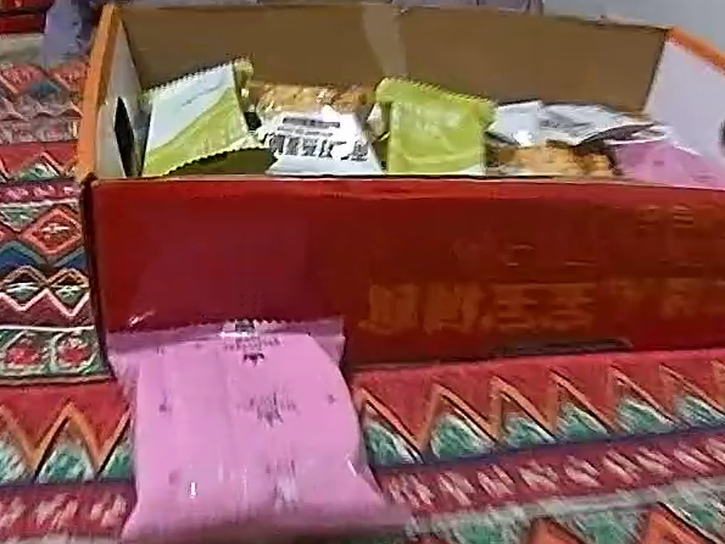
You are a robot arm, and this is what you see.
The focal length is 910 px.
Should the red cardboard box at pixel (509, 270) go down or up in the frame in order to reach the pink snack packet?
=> down
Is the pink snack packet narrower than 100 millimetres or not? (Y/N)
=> Y
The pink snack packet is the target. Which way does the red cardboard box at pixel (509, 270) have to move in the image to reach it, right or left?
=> left
